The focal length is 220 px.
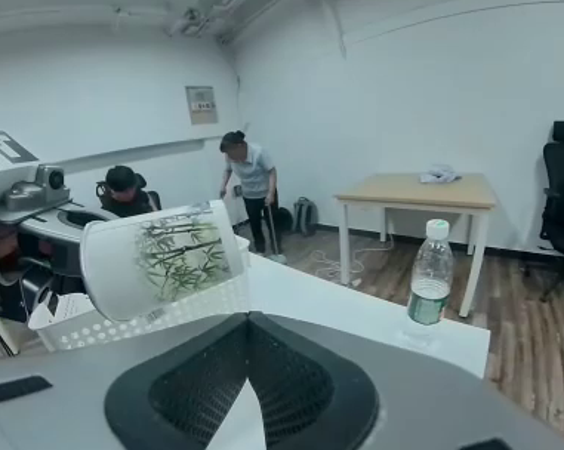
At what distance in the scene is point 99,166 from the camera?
6.671ft

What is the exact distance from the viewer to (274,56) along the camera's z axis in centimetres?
252.2

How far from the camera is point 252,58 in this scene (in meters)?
2.731

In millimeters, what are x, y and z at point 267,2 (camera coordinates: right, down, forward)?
(-83, -2821, 2090)

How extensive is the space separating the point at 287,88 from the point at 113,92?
2.185 metres

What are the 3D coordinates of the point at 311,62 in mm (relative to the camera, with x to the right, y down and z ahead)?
(400, -1877, 2264)

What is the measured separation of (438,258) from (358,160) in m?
2.295

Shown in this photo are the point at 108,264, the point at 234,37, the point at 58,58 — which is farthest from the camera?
the point at 234,37

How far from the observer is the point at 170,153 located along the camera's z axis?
262.8 cm

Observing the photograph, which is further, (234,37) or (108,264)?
(234,37)

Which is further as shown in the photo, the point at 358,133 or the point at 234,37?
the point at 234,37

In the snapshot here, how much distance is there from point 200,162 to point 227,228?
10.350 feet

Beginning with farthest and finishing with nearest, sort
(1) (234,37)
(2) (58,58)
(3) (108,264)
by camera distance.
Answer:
(1) (234,37)
(2) (58,58)
(3) (108,264)

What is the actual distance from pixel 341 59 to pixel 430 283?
8.433 feet

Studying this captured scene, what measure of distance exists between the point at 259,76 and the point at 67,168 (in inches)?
108.94

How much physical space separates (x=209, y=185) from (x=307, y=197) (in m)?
1.405

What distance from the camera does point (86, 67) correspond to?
63.60 inches

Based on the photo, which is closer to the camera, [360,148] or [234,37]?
[360,148]

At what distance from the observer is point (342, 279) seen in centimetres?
183.8

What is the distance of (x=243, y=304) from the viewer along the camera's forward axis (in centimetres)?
38.7

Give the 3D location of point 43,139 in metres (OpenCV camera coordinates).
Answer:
(-2.501, -0.871, 1.484)

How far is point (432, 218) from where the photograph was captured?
6.798 feet

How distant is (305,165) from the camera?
2.854 m
